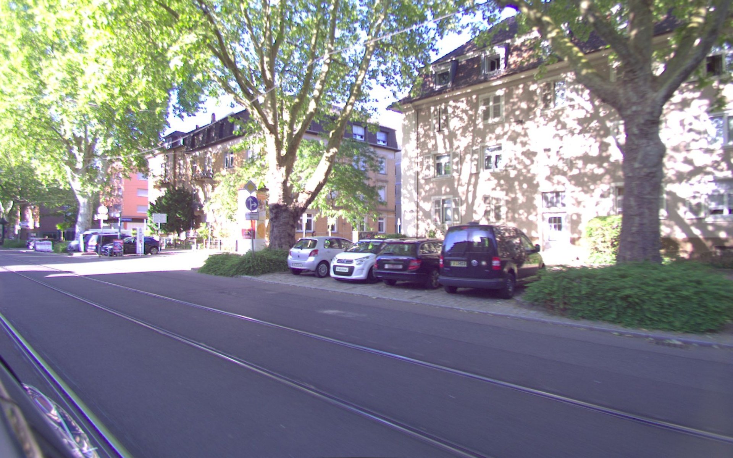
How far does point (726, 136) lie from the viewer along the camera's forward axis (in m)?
15.9

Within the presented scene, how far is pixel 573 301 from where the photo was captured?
24.4 feet

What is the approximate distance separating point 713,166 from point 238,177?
33.2m

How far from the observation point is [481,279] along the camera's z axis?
9.00 m

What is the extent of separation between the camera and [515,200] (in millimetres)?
21433

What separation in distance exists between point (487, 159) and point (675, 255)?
616 inches

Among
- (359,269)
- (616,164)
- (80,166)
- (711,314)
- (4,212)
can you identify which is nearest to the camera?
(711,314)

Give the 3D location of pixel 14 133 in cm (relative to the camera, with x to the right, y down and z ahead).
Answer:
(-2855, -756, 3140)

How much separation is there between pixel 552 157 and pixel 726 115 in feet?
29.6

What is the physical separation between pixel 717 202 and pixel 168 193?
158 feet

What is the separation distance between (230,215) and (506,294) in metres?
30.0

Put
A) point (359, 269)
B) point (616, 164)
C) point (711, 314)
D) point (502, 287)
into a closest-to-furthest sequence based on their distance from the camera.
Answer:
1. point (711, 314)
2. point (502, 287)
3. point (359, 269)
4. point (616, 164)

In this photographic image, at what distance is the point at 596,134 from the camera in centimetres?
1896

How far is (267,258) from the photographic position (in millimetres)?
15300

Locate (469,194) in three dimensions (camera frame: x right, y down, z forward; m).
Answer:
(6.62, -1.97, 23.20)

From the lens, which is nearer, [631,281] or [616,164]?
[631,281]

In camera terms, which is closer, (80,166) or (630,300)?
(630,300)

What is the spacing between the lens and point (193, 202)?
48296 millimetres

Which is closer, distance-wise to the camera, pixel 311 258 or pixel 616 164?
pixel 311 258

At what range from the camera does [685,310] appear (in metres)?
6.36

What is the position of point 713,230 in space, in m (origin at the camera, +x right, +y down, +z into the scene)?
(14.81, 0.12, 15.99)

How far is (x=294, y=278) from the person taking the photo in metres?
14.5

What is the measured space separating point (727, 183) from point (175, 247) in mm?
45133
